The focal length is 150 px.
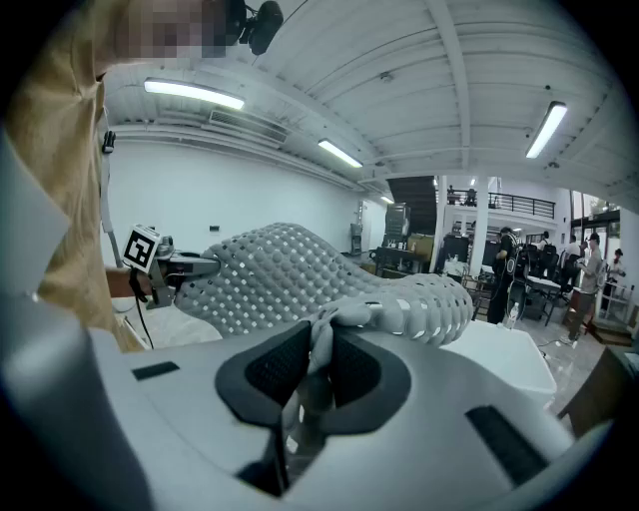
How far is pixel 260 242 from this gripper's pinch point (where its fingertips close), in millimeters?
272

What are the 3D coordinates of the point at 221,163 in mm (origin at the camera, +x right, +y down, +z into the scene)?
(-1846, -1652, 2306)

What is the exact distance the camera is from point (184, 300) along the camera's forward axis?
230mm

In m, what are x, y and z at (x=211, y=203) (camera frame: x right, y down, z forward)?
(-2.023, -0.895, 2.400)

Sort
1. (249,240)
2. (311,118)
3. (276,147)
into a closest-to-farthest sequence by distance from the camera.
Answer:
1. (249,240)
2. (311,118)
3. (276,147)

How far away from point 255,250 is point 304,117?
2.516 metres

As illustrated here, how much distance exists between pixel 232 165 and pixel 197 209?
41.93 inches

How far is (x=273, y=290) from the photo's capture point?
0.969 ft

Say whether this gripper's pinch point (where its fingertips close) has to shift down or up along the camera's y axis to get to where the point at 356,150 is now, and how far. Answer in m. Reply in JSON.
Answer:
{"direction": "up", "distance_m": 2.058}

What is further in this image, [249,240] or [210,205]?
[210,205]

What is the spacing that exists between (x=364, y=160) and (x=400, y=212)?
1527 millimetres

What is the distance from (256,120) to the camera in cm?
181.0

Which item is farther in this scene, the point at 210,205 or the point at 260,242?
the point at 210,205

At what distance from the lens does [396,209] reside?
11.384ft

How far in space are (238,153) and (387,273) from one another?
4124 mm

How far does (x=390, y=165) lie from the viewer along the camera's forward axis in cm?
298.1

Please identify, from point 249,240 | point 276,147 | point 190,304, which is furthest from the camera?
point 276,147

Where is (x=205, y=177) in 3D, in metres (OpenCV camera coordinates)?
(-2.093, -1.354, 2.213)

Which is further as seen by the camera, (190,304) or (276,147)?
(276,147)

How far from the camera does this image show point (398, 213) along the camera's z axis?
3.440m

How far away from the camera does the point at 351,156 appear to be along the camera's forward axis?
237.4cm

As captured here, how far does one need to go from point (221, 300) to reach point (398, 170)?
3975 mm

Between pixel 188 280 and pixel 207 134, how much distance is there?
118.36 inches

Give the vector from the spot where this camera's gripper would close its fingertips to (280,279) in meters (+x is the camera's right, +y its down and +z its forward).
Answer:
(-0.075, 0.008, 0.199)

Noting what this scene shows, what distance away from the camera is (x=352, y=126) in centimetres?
199.5

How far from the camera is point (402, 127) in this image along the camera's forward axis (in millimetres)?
1769
